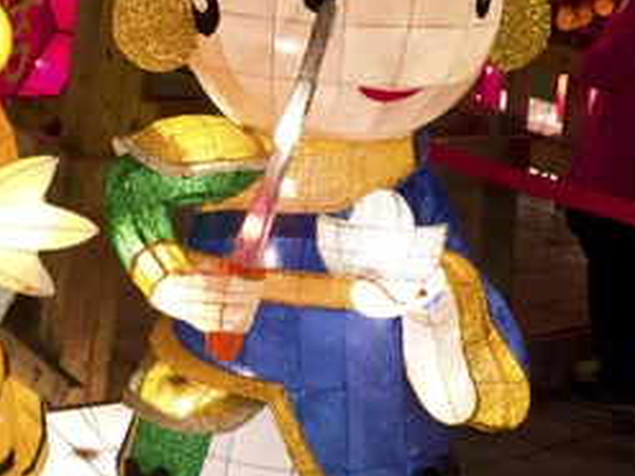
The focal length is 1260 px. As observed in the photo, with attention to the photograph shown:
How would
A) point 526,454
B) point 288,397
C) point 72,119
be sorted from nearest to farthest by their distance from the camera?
point 288,397
point 72,119
point 526,454

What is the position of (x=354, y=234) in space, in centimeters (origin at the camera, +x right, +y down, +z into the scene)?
(7, -1, 245)

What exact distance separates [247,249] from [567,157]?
4390mm

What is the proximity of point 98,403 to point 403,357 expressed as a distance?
1.37 m

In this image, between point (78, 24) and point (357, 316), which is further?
point (78, 24)

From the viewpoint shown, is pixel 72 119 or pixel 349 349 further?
pixel 72 119

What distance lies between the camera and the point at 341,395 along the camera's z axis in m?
2.63

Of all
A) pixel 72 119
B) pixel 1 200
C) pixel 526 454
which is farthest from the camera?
pixel 526 454

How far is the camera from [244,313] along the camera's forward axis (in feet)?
7.73

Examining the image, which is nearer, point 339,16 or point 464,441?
point 339,16

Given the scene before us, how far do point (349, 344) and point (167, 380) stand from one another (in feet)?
1.27

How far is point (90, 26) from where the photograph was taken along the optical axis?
3.58 meters

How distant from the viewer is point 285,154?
2.24 metres

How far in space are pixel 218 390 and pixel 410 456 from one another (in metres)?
0.44

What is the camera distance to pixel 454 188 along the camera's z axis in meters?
4.85

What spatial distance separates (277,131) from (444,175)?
2.68 meters

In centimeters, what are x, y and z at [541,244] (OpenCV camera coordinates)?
(122, 3, 719)

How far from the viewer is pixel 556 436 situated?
4769 mm

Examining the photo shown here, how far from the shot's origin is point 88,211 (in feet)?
11.9

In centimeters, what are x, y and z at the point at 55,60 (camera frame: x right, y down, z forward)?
(-83, -57, 392)

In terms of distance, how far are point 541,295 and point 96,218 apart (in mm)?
3081

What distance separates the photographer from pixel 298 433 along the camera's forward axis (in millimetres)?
2613

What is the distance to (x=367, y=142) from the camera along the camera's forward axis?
8.48ft
